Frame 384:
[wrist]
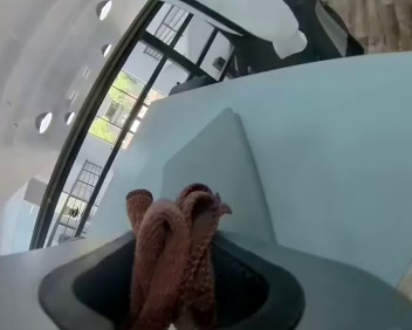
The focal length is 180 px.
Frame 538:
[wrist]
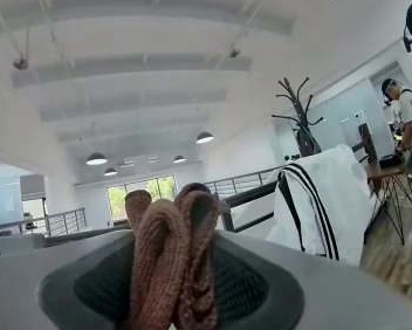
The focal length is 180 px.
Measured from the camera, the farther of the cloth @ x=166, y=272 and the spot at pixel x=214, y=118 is the spot at pixel x=214, y=118.
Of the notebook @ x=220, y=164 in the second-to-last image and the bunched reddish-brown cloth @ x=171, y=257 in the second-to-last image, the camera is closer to the bunched reddish-brown cloth.
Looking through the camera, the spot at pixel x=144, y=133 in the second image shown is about 553.4 centimetres away.
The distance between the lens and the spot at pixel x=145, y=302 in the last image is 8.0 centimetres.
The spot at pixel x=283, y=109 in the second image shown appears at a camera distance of 388.8 centimetres.
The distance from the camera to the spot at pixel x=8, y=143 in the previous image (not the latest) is 284.0 centimetres.
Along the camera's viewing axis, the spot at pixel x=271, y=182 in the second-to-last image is 14.3 centimetres out.
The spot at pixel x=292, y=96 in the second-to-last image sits 15.7 centimetres from the camera.
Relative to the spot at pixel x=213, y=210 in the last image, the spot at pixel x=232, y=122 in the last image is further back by 536.7 centimetres.
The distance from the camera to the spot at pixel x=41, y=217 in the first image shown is 66.5 centimetres.
